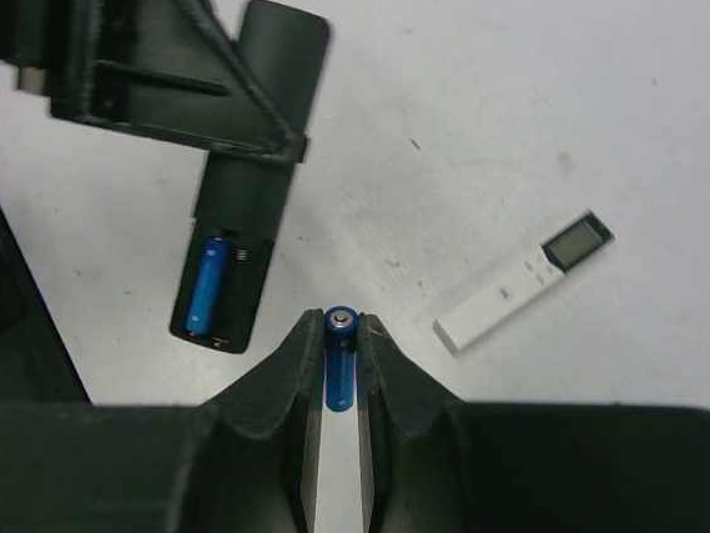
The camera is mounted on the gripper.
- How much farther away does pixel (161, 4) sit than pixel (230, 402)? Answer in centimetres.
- Roughly 10.5 centimeters
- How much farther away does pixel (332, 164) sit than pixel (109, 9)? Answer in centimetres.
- Roughly 25.9 centimeters
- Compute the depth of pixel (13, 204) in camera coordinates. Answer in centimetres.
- Roughly 44.9 centimeters
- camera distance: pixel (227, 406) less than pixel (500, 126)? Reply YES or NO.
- YES
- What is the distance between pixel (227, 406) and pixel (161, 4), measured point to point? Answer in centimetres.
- Roughly 17.2 centimeters
